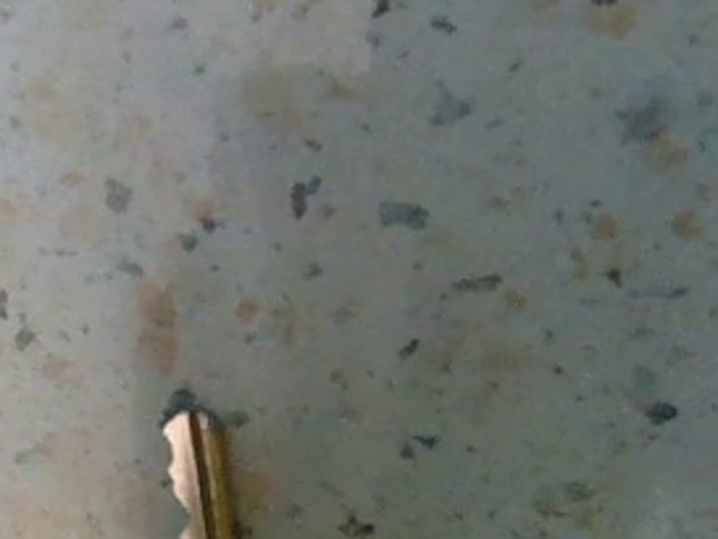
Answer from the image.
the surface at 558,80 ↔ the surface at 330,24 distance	1.5 cm
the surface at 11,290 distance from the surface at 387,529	3.7 cm
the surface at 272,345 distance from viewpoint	8.0 cm
